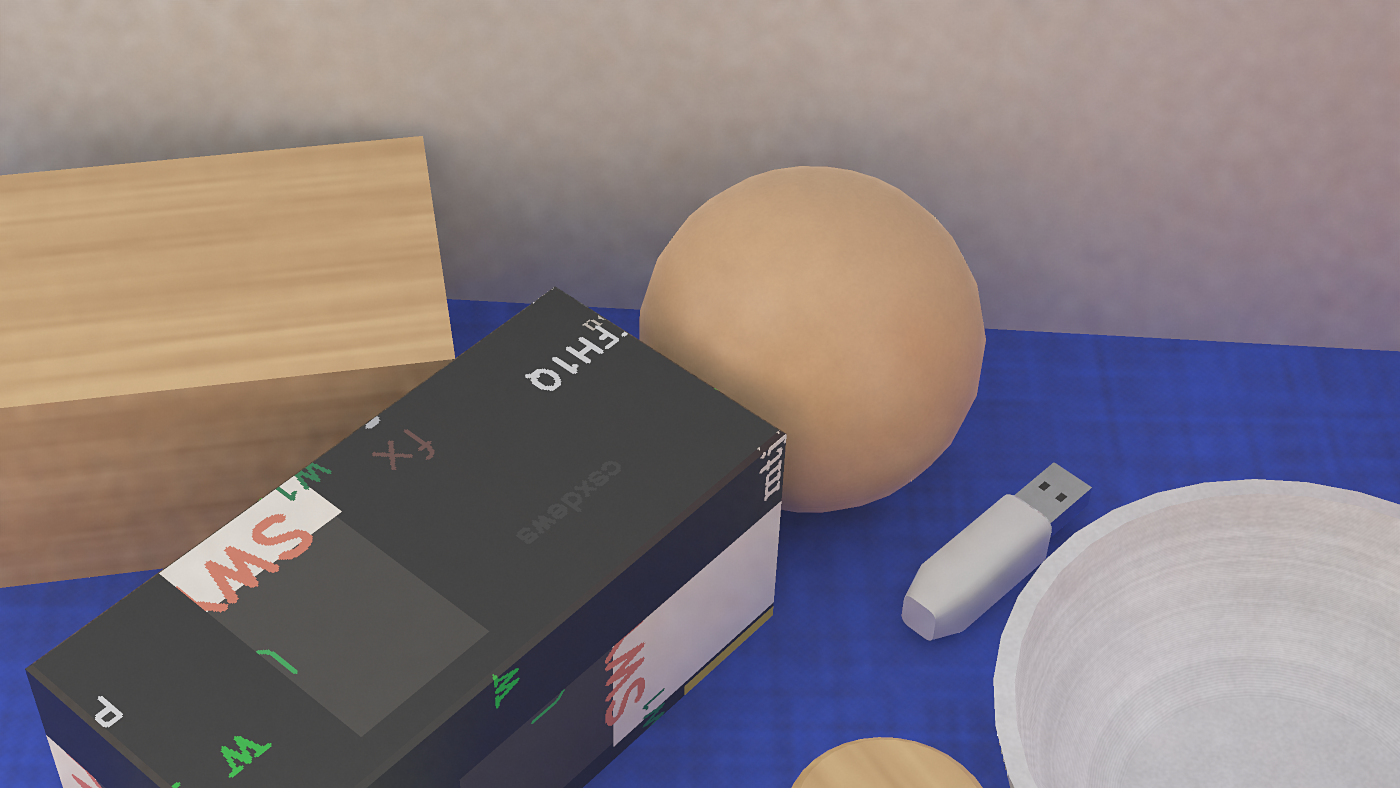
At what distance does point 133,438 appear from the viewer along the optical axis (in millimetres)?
336

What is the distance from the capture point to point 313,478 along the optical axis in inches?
12.34

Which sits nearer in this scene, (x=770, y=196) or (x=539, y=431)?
(x=539, y=431)

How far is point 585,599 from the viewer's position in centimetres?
30.0

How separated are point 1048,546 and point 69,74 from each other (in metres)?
0.184

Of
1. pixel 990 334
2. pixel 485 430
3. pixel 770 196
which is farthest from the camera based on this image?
pixel 990 334

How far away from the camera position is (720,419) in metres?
0.324

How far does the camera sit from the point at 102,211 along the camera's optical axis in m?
0.358

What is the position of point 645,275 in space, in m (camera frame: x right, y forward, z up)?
(-0.010, 0.398, 0.022)

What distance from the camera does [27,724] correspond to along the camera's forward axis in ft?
1.103

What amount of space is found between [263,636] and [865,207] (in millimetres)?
115

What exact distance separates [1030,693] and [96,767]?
13.2 centimetres

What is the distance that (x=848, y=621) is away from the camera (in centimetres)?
35.4

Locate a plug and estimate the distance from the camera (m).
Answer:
[992, 554], 0.350 m

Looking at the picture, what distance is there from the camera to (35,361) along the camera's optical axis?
334 mm

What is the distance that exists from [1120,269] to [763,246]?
0.281 feet

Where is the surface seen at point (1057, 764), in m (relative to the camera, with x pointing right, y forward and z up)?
(0.052, 0.321, -0.054)

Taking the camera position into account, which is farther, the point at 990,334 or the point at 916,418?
the point at 990,334
